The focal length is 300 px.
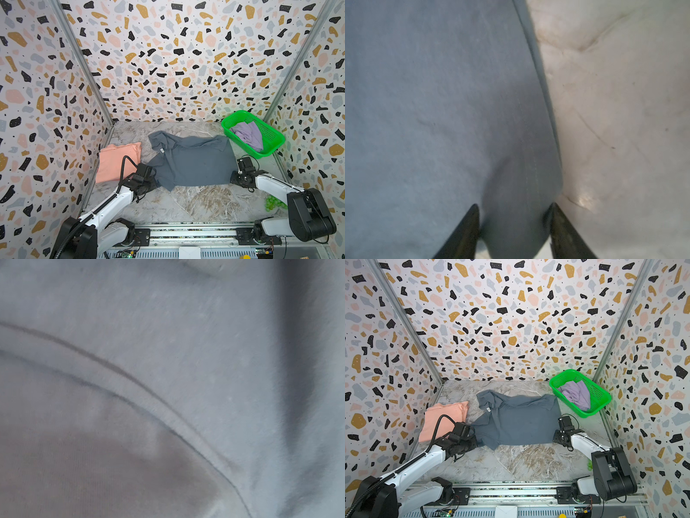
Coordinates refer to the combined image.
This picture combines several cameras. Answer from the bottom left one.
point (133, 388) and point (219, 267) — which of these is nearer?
point (133, 388)

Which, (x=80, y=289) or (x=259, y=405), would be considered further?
(x=259, y=405)

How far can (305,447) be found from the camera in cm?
17.7

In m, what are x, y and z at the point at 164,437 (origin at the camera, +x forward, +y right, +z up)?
(0.142, -0.004, -0.021)

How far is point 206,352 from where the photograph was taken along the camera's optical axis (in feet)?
0.52

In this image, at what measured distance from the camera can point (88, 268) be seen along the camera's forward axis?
129mm

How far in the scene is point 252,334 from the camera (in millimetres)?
173

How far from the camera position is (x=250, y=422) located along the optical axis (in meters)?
0.17

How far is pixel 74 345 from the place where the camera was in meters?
0.12

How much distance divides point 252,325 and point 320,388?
4.2 cm

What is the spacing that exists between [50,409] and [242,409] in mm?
96

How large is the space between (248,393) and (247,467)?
0.04 metres

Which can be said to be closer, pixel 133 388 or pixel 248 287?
pixel 133 388

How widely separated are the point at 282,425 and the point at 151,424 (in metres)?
0.07

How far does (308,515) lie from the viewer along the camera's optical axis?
0.595ft

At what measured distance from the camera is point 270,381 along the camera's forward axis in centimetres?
17.7

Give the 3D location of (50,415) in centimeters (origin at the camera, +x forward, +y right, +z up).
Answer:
(11.5, -4.9, -0.9)

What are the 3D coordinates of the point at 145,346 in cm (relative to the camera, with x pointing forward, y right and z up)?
(14.1, -1.3, 1.7)

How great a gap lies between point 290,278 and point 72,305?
108 mm

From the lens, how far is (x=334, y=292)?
176 mm

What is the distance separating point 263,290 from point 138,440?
94 mm
